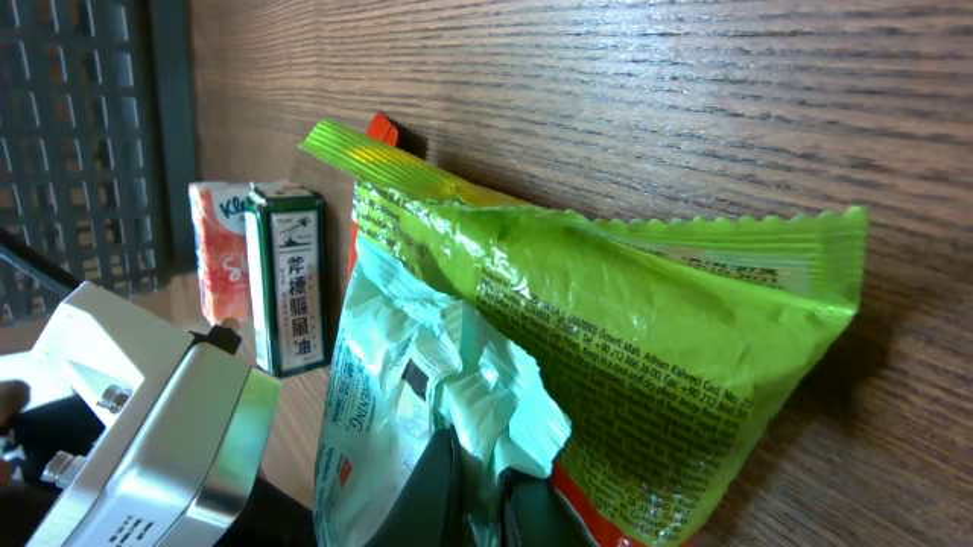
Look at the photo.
Best lateral move for the gripper to line up with the green packet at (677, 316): right.
Relative to the white label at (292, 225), the green packet in camera depth is closer.
The vertical direction in the picture that takes the white label to the green packet is down.
Horizontally in the image, the green packet is, relative to the white label, to the right.
